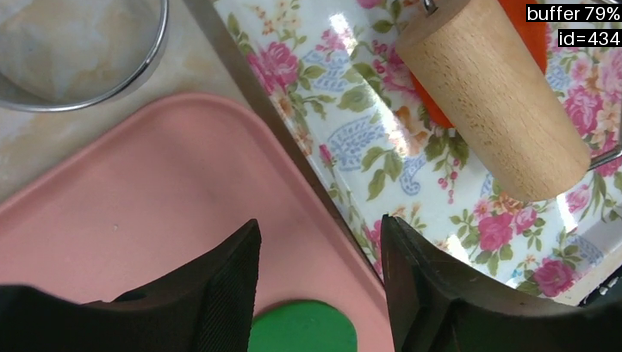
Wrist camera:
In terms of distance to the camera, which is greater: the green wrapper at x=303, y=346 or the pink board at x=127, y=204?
The green wrapper
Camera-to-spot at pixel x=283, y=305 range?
0.182 m
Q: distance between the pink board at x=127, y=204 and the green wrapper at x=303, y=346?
0.109 m
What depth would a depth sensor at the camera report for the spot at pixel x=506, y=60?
0.137 m
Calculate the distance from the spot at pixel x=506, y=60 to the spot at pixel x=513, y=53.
0.004 m
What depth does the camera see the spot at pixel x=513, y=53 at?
0.138 m
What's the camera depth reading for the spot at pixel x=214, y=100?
0.150 m
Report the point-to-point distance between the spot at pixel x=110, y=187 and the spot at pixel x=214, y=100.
0.055 m
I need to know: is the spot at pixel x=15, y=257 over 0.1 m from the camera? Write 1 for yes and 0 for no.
1
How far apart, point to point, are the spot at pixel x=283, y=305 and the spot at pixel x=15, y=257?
0.112 m
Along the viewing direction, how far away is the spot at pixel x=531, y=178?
0.157 m
